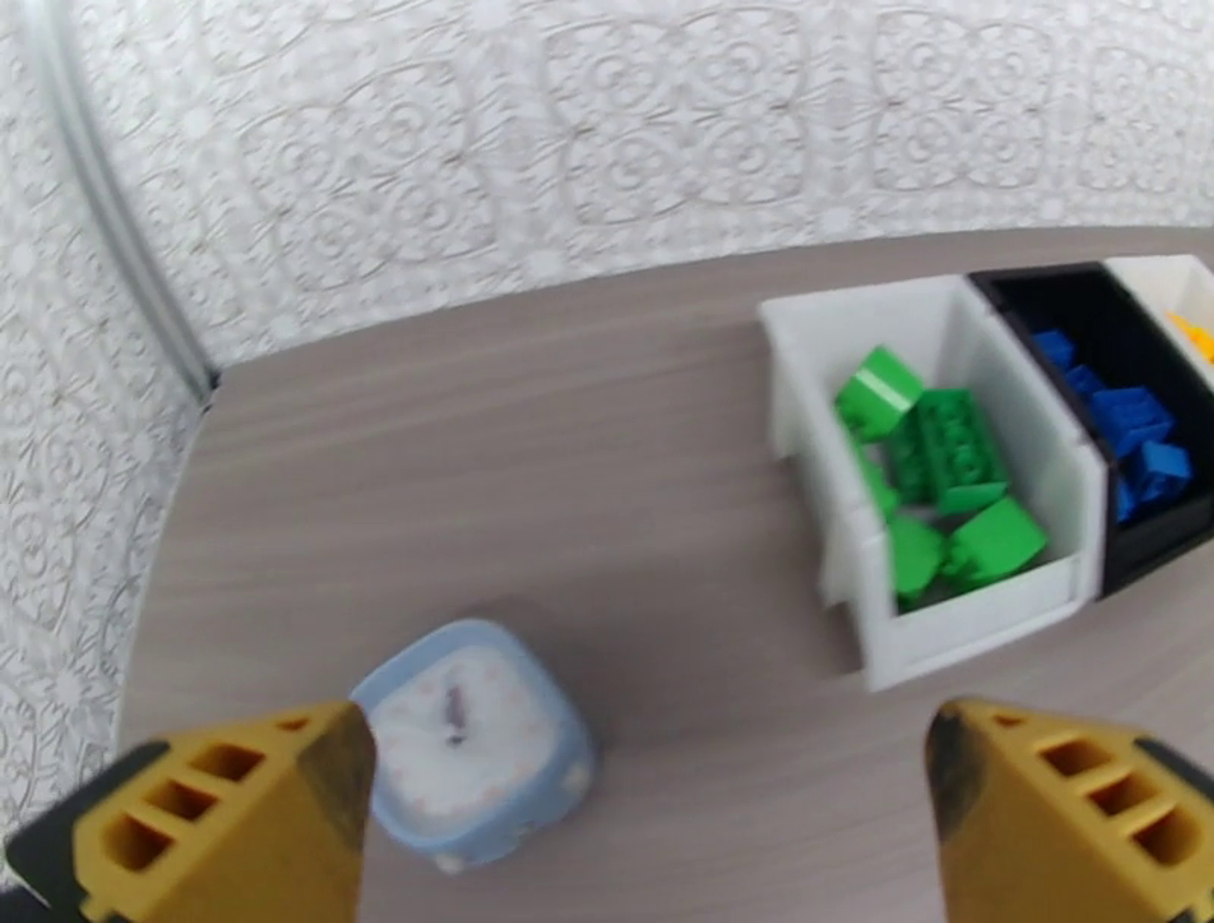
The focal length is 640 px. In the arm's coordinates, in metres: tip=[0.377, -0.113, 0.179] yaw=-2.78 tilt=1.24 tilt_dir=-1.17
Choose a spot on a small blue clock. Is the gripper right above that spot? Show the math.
Small blue clock: pixel (471, 746)
Where the gripper would land: (682, 853)
Error right in the image ≈ -0.079 m
Error up in the image ≈ 0.039 m
Image right, in the arm's axes = (cos(yaw), sin(yaw)) = (cos(-2.78), sin(-2.78)) = (-0.935, -0.354)
Image up, in the arm's axes = (-sin(yaw), cos(yaw)) = (0.354, -0.935)
Move = error right × image right + error up × image up = -0.079 × (-0.935, -0.354) + 0.039 × (0.354, -0.935) = (0.088, -0.008) m
New position = tip + move = (0.377, -0.113) + (0.088, -0.008) = (0.465, -0.121) m
Distance to move = √(0.088² + (-0.008)²) = 0.088 m
Lined up (within 0.02 m)? 0.088 ≥ 0.02, so no
